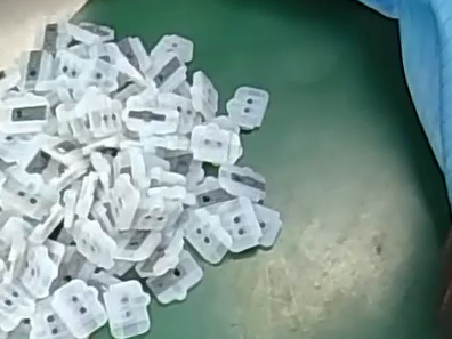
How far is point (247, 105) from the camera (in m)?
0.311
